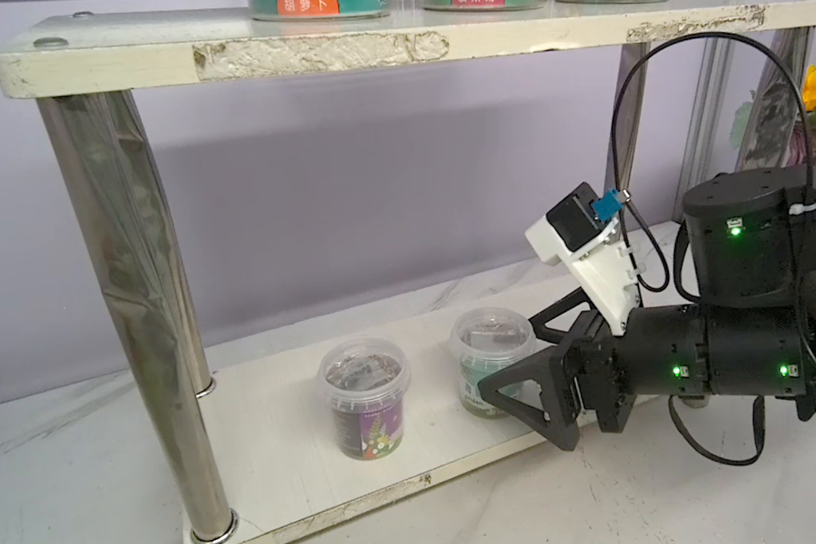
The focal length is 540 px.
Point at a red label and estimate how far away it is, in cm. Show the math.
Location: (290, 3)
Edges: (277, 6), (338, 5)
Size in the image = √((338 - 277)² + (6 - 5)²) = 61 px
True size ≈ 3.2 cm
Depth = focal length × true size / size in the image = 540 × 3.2 / 61 = 28.3 cm
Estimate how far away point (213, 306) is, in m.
0.68
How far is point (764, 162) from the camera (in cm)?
43.3
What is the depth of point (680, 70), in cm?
83.8
